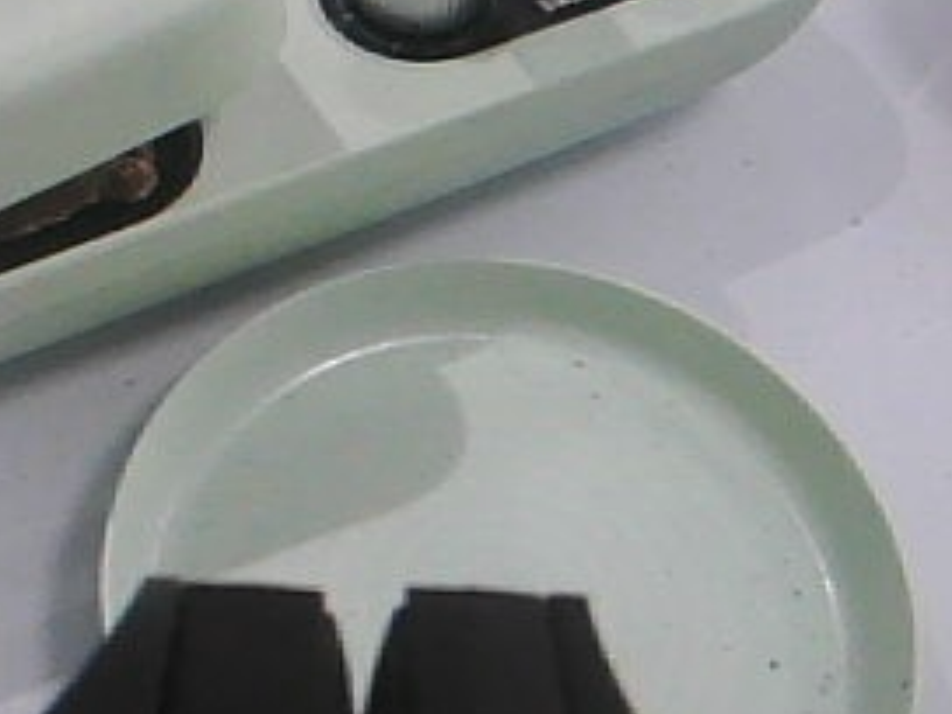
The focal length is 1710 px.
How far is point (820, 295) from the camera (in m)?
0.478
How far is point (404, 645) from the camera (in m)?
0.108
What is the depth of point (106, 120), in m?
0.370
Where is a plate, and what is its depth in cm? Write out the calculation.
Position in the image: (491, 425)
Edges: (189, 374), (910, 691)
Span in the image = √((910 - 189)² + (691 - 374)²) = 788 px
Physical span ≈ 18.2 cm
Distance from the camera = focal length × physical span / span in the image = 1710 × 18.2 / 788 = 39.5 cm
